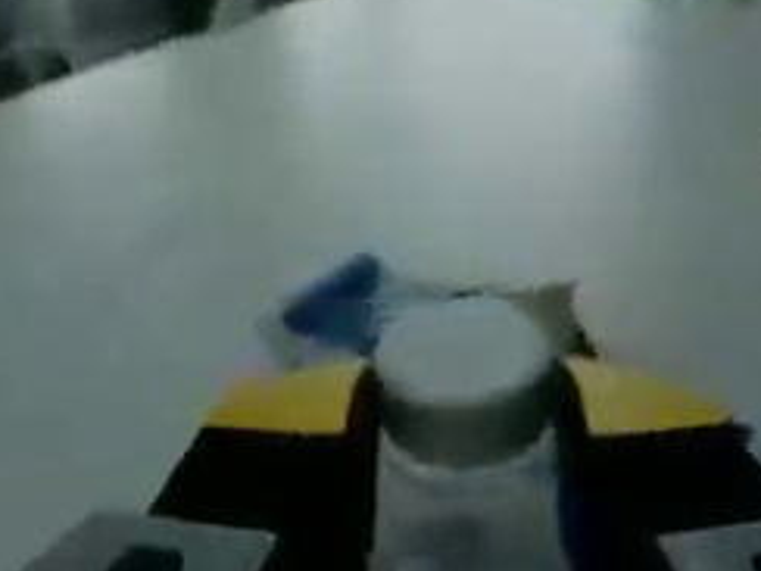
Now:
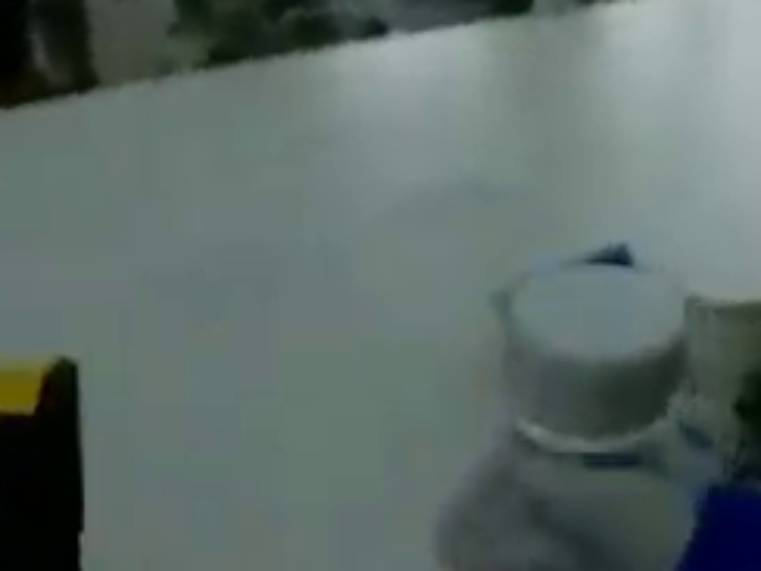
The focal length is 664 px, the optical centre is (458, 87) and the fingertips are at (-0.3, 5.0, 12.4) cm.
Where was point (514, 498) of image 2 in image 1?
[441, 534]
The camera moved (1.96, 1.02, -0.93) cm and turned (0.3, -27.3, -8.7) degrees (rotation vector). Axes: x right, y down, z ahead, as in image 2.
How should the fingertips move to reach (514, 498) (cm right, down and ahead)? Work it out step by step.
In image 1: (441, 534)
Lens distortion: too large to triangulate
Depth by eye ≈ 10.6 cm
Right of the camera ≈ 1.0 cm
Down from the camera ≈ 7.7 cm
From the fingertips = (right, down, depth) - fingertips = (1.0, 7.7, 10.6) - (-0.3, 5.0, 12.4) = (1.3, 2.7, -1.8) cm
Is that point where the fingertips would close? no
